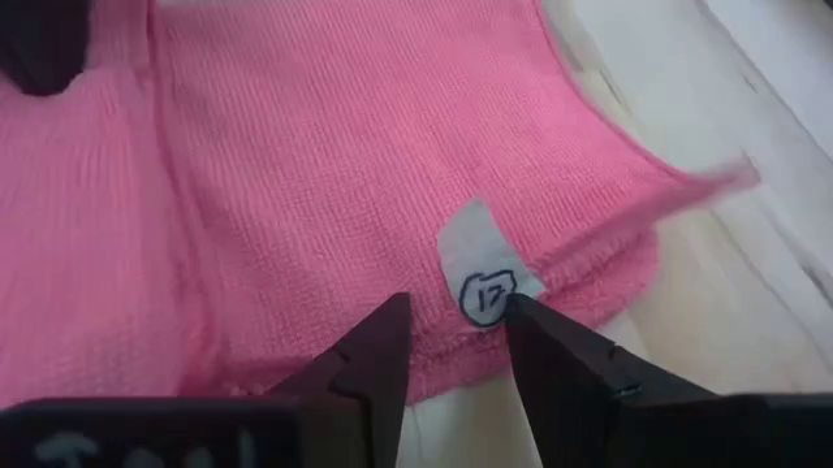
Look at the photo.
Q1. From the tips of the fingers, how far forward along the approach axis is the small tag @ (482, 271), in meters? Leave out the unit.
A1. 0.009

